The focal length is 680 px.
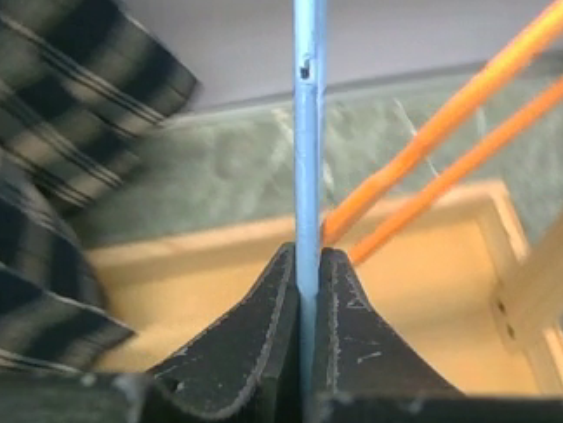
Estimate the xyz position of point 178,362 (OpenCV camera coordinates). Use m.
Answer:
(-0.013, 0.019, 0.087)

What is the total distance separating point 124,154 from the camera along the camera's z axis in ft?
1.730

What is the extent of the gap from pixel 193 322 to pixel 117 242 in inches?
3.99

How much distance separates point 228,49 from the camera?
2.019 feet

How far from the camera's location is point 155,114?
536 mm

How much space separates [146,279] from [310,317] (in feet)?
1.615

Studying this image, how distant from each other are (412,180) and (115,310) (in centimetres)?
29.2

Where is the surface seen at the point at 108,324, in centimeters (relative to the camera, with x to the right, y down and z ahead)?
(-11.5, 7.5, 47.2)

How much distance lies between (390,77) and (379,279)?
0.754 feet

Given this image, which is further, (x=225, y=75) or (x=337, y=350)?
(x=225, y=75)

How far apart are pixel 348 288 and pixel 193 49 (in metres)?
0.521

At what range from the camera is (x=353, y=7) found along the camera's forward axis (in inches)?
23.62

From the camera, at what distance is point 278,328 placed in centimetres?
9.7

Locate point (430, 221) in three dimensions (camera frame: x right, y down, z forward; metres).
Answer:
(0.134, 0.009, 0.604)

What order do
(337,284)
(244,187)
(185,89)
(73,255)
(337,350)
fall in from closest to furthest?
(337,350), (337,284), (73,255), (185,89), (244,187)

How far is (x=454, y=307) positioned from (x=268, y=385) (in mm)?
532

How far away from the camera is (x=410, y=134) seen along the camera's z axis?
0.670 meters

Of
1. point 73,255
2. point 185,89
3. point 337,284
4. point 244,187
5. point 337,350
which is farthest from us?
point 244,187

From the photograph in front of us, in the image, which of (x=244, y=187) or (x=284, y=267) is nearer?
(x=284, y=267)

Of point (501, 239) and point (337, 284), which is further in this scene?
point (501, 239)

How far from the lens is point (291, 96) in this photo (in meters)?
0.688

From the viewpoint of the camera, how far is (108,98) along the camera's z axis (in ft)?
1.557

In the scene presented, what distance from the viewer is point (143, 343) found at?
22.14 inches
